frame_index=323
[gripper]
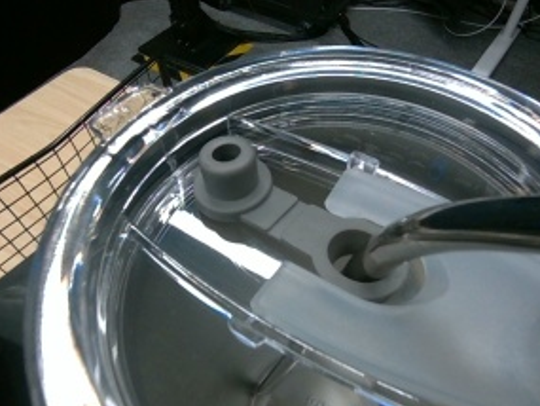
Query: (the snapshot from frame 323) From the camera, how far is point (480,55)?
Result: Roughly 1.52 m.
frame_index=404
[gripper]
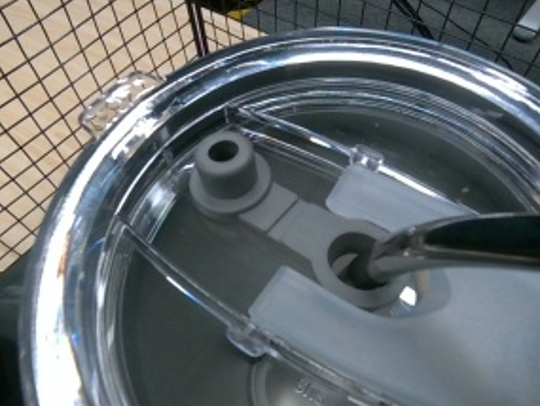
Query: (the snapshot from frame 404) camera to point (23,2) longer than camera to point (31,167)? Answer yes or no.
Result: Yes.
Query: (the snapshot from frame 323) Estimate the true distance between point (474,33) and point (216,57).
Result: Roughly 1.05 m.
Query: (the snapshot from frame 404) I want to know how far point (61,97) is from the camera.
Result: Roughly 0.33 m.
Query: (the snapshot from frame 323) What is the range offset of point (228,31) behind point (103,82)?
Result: Roughly 1.03 m.
